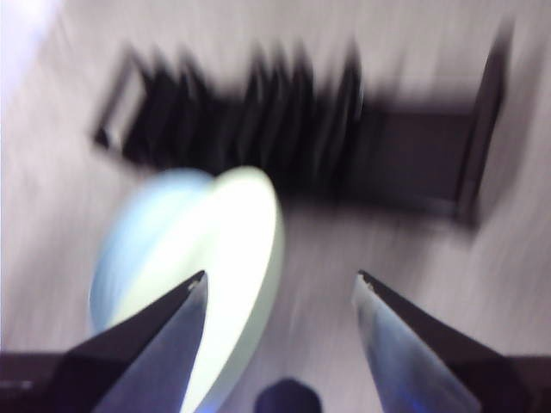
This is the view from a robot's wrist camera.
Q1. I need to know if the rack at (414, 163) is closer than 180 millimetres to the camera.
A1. no

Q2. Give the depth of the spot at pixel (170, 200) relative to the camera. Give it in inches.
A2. Roughly 17.4 inches.

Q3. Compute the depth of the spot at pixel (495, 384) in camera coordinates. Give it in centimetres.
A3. It's about 6.2 centimetres away.

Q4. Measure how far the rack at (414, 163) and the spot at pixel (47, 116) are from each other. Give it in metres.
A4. My estimate is 0.605 metres.

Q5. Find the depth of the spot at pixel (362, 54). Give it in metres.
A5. 0.412 metres or so.

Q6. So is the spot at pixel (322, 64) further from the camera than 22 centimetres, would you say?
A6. yes

